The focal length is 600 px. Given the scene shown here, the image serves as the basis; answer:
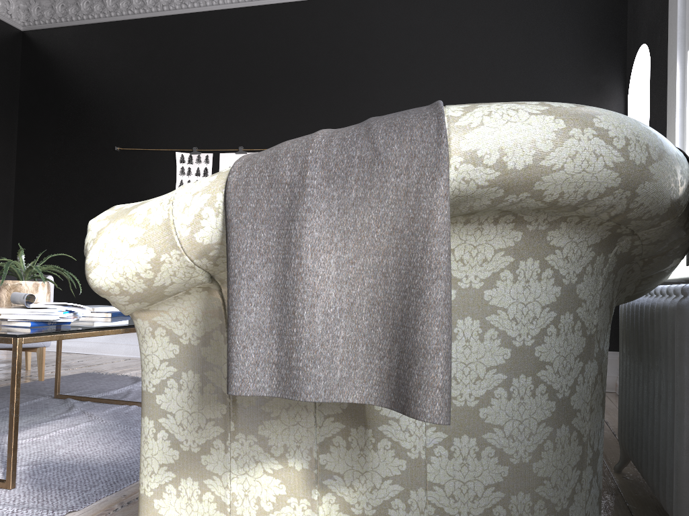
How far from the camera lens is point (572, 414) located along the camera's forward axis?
1.28 metres

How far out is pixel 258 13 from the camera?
19.2 ft

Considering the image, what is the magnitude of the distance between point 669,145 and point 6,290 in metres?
2.91

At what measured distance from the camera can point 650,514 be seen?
6.97ft

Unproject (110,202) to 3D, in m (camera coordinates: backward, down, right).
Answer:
(-6.24, -0.71, -2.45)

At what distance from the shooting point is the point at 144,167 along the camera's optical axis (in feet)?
20.2

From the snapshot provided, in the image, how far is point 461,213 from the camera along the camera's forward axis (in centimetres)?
110

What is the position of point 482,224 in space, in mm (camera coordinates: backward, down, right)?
(-1149, -88, 265)

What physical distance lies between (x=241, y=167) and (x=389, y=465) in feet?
2.15

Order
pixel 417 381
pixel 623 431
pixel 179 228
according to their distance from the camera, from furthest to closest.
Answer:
pixel 623 431
pixel 179 228
pixel 417 381

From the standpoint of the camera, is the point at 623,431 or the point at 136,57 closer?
the point at 623,431

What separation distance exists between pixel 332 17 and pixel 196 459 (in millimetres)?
5157

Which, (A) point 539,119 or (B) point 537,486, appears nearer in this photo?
(A) point 539,119

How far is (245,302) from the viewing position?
1018 millimetres

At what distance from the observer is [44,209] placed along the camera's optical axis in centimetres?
647

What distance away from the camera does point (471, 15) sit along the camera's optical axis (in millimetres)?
5279

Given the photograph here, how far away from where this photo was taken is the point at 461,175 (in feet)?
3.31

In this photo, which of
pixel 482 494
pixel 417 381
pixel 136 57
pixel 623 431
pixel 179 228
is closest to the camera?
pixel 417 381

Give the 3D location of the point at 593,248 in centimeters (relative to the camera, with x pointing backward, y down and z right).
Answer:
(-128, -5, 53)

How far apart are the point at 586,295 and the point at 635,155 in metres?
0.36

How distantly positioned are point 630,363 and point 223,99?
4.72 m

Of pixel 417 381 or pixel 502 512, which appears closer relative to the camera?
pixel 417 381

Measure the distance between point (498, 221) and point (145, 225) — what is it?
674 mm
